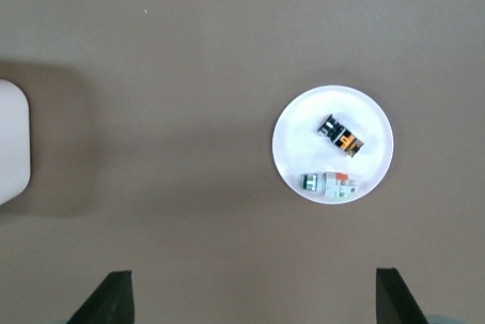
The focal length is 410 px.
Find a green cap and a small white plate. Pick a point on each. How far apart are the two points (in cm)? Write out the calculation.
Green cap: pixel (327, 185), depth: about 63.1 cm
Small white plate: pixel (295, 125), depth: about 65.2 cm
Offset across the image: about 10.3 cm
Depth offset = 65.2 - 63.1 = 2.1 cm
Straight-line distance = sqrt(offset across the image^2 + depth offset^2) = sqrt(10.3^2 + 2.1^2) = 10.5 cm
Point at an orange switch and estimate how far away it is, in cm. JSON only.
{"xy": [343, 135], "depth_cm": 62.1}
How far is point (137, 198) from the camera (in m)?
0.691
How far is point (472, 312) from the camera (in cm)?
68.5
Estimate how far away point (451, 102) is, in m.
0.638
